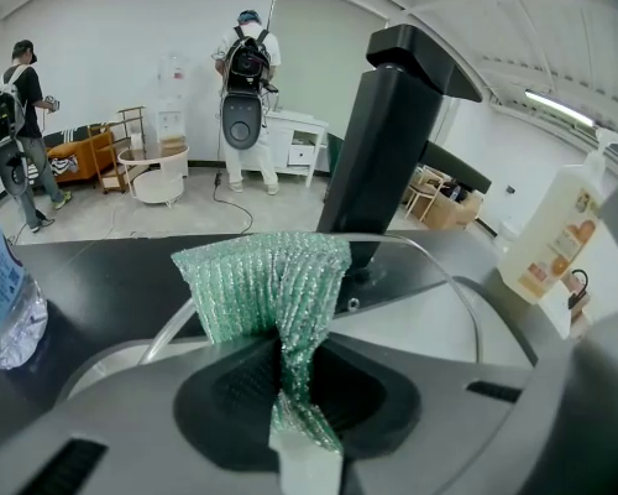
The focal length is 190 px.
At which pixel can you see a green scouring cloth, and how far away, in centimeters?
(263, 287), 9.3 centimeters

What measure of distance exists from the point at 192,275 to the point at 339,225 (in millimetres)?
102

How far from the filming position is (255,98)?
3.723 ft

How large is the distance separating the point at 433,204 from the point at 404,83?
8.692 feet

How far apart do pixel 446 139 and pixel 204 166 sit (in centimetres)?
417.8

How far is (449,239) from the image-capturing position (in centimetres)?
29.9

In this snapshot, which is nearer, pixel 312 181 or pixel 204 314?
pixel 204 314

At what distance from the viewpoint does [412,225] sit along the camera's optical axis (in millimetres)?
2118

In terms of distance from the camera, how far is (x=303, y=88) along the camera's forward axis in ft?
6.18

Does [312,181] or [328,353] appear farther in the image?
[312,181]

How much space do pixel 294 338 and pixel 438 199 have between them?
2.69 m

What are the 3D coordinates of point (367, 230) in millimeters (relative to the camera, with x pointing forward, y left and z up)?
(140, -45, 13)

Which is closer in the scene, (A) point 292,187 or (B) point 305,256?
(B) point 305,256

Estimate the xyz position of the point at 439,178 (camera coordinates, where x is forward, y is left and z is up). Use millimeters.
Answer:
(2174, -1757, 898)

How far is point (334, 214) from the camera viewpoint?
0.13 metres

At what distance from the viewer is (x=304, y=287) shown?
0.302ft

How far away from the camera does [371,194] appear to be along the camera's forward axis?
0.12 metres

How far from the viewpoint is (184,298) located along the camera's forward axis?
0.11 metres
